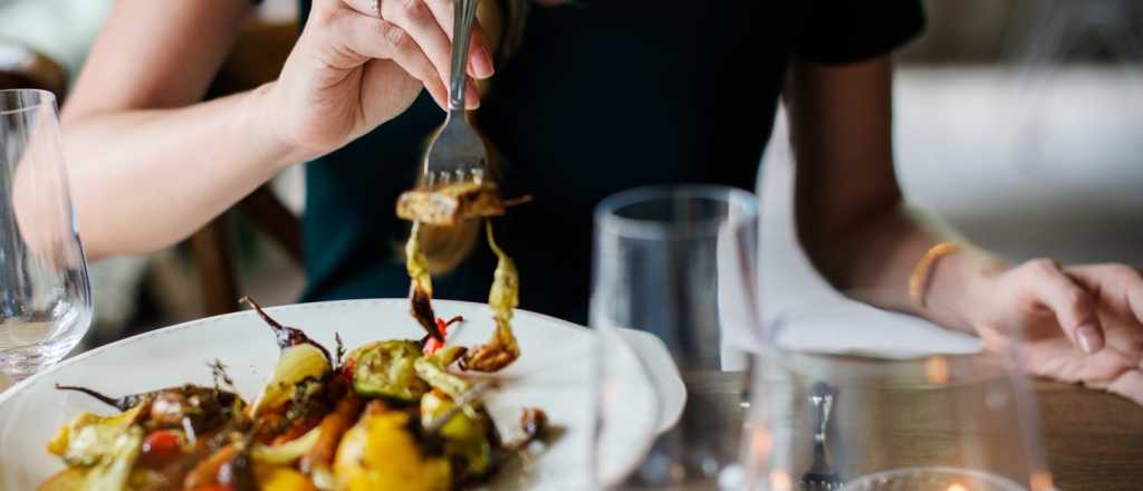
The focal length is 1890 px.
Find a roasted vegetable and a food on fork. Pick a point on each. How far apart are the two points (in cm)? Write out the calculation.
Roasted vegetable: pixel (175, 406), depth ≈ 83.9 cm
Food on fork: pixel (450, 202), depth ≈ 86.1 cm
Offset across the image ≈ 15.2 cm
Depth offset = 86.1 - 83.9 = 2.2 cm
Straight-line distance = √(offset across the image² + depth offset²) = √(15.2² + 2.2²) = 15.4 cm
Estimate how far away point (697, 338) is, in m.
0.673
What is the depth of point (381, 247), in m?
1.292
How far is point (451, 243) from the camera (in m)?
1.224
